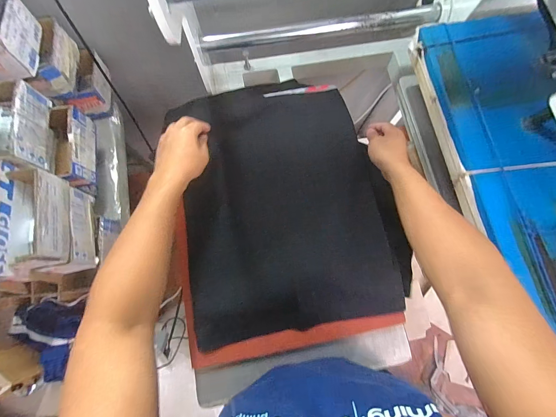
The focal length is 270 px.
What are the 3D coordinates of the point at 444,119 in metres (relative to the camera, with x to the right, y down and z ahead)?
(0.297, -0.159, 0.481)

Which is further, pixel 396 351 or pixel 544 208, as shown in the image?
pixel 396 351

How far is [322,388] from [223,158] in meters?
0.418

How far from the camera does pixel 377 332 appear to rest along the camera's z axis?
0.510 meters

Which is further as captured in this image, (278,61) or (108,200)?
(278,61)

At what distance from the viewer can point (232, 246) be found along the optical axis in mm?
528

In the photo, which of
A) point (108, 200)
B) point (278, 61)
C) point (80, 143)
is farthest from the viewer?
point (278, 61)

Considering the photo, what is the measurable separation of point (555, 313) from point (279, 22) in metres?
0.892

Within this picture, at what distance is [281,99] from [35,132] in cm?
47.8

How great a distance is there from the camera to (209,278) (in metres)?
0.514

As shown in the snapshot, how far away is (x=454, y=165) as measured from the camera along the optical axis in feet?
1.560

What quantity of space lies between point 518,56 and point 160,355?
103.0cm

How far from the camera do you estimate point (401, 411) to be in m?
0.245

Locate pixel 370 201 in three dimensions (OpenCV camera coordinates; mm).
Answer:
(190, -14, 552)

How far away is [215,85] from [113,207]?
0.416 m

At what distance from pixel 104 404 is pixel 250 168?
40.6cm

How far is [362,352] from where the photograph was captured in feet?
1.650

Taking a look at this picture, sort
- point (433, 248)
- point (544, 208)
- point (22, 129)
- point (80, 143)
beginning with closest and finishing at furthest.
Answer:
point (433, 248) < point (544, 208) < point (22, 129) < point (80, 143)

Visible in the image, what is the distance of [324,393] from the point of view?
1.001ft

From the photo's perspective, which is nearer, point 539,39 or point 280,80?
point 539,39

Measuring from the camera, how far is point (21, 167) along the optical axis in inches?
19.33

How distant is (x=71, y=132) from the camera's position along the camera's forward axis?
1.817ft

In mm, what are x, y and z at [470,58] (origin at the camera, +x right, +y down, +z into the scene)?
(352, -274, 491)
